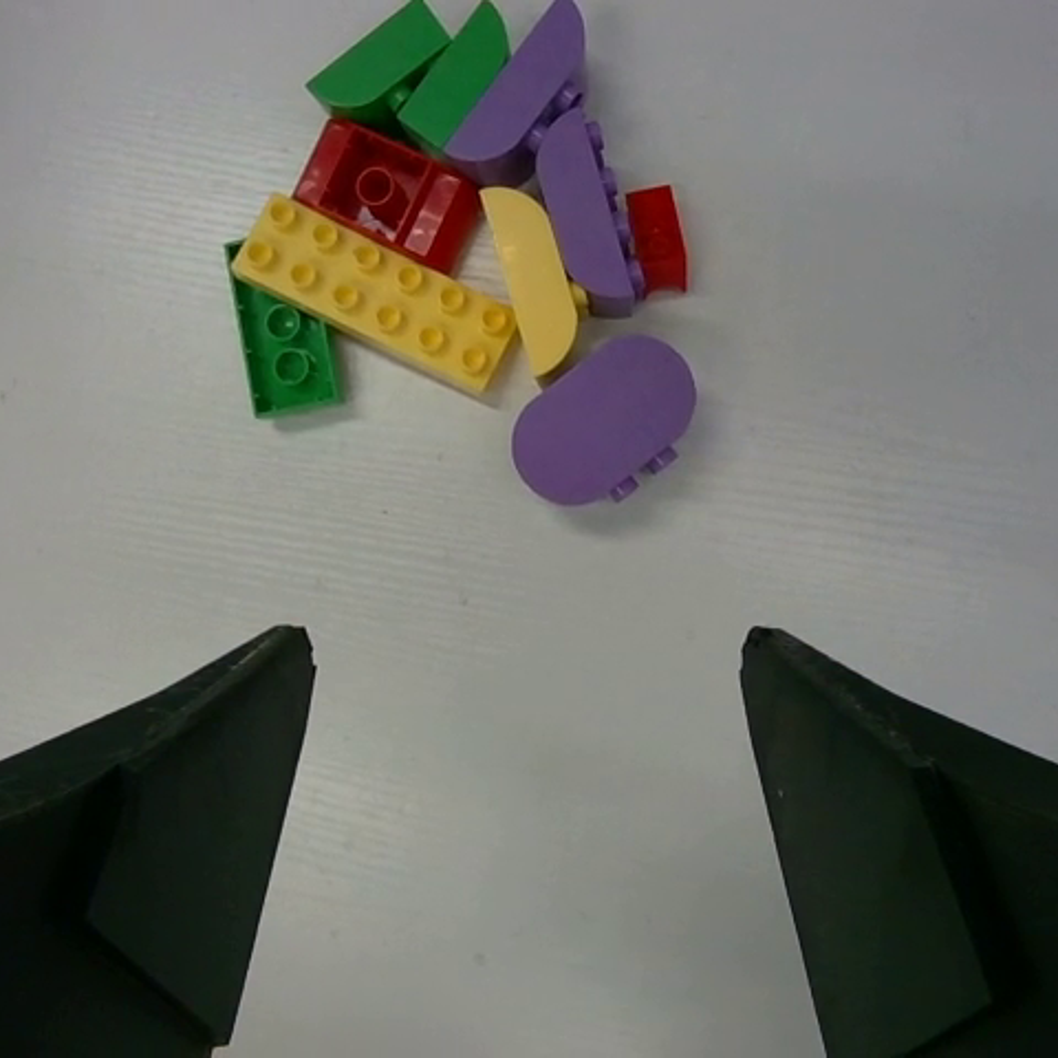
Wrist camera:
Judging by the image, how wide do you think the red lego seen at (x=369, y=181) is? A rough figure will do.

3 cm.

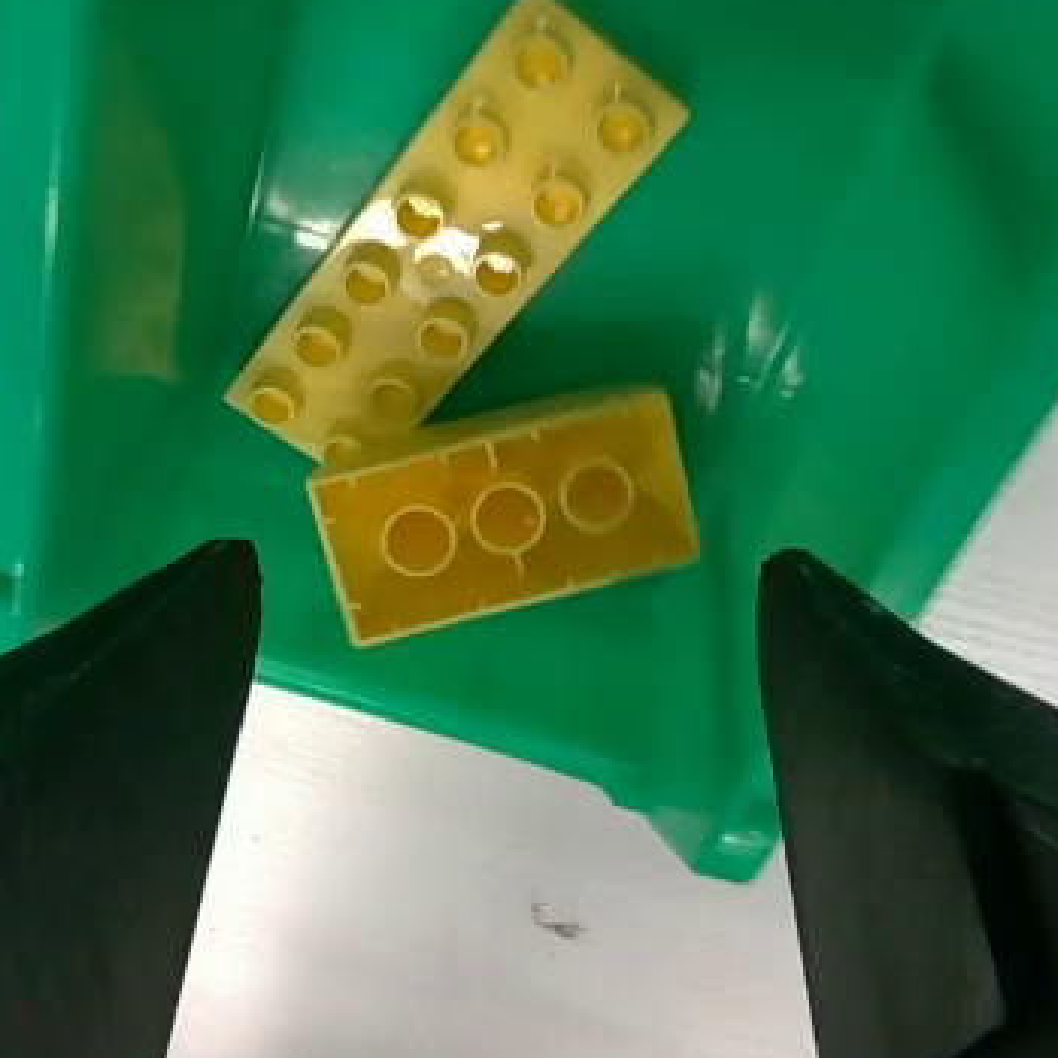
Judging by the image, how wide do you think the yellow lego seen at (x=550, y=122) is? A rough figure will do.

3 cm.

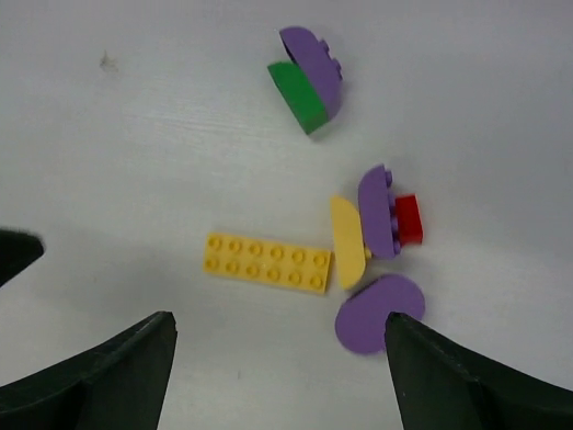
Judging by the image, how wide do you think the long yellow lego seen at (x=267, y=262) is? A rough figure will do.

3 cm.

